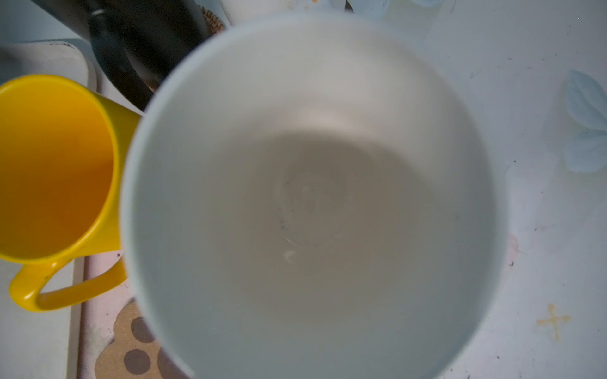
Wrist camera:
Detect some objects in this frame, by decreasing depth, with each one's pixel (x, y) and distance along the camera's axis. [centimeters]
- brown paw-shaped coaster: [134, 353], 18.8 cm
- black pitcher: [152, 36], 14.4 cm

